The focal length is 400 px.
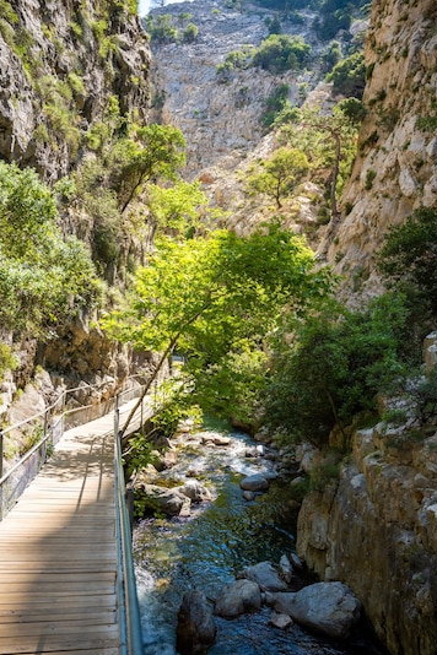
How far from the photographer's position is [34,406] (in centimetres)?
1161

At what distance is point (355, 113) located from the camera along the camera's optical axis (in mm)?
25643

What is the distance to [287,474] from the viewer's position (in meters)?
16.2

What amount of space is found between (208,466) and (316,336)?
28.0 ft

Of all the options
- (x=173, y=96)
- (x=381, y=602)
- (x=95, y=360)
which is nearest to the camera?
(x=381, y=602)

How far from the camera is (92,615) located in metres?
4.25

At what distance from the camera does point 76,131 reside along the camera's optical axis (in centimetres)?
1533

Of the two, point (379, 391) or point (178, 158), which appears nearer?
point (379, 391)

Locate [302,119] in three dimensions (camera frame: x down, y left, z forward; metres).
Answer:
(-17.21, -6.92, 33.05)

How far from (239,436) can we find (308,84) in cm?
5973

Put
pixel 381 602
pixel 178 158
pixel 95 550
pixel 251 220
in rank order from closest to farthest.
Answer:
pixel 95 550
pixel 381 602
pixel 178 158
pixel 251 220

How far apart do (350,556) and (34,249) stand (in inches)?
356

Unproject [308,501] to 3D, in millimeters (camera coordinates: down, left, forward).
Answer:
(4752, -2458, 11007)

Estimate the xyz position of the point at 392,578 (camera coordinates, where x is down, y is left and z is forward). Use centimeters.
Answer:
(424, -293, 685)

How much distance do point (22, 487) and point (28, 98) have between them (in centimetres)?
1126

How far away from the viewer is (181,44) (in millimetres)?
72752

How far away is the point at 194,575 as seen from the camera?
958cm

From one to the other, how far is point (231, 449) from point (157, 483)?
230 inches

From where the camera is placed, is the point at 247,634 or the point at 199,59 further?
the point at 199,59

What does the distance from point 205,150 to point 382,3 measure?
36.8 meters

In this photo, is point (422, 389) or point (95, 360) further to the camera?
point (95, 360)

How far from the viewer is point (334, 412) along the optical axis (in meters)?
11.3

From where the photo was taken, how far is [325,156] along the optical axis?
32943mm
